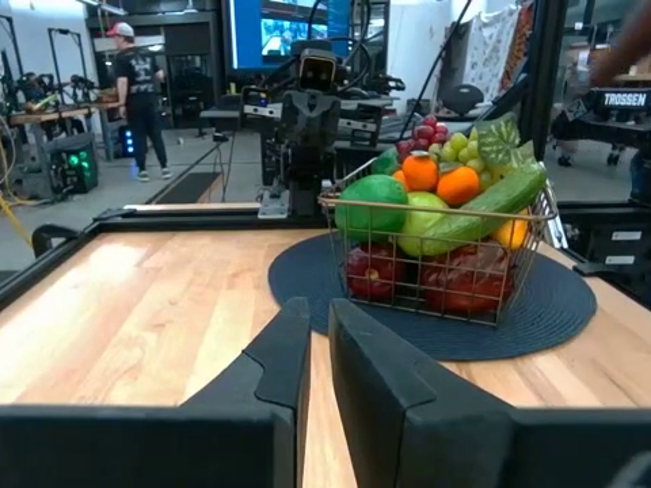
Moving the cucumber at <510, 195> over to the produce at <362, 221> requires a horizontal shift in the frame to the left.
Shifting the produce at <362, 221> onto where the basket at <417, 290> is means going, along the camera's axes, 6.0cm right, 7.1cm down and 1.8cm forward.
The orange at <419, 167> reaches the produce at <362, 221> after moving, by the camera's directions, 7.0cm left, 6.2cm down and 3.8cm back.
The answer for where the cucumber at <510, 195> is vertically in the image relative to the basket at <417, 290> is up.
